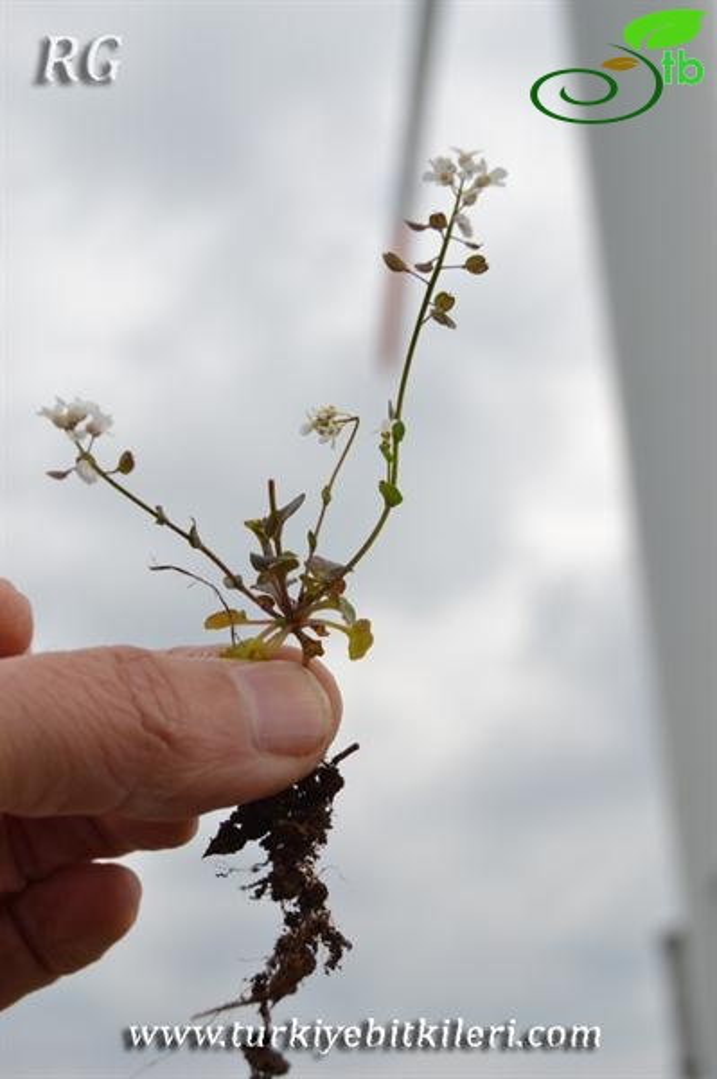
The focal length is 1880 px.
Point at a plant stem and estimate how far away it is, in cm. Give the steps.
Pixel: (407, 374)
Edge pixels: (349, 569), (460, 184)
Span in the image = sqrt((460 - 349)^2 + (569 - 184)^2) = 401 px
Actual span: about 5.3 cm
Distance = focal length * actual span / span in the image = 1880 * 5.3 / 401 = 24.8 cm
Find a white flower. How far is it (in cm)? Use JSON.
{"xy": [78, 416], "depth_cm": 25.0}
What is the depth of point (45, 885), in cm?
30.0
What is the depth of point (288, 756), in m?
0.25
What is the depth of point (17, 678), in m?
0.25
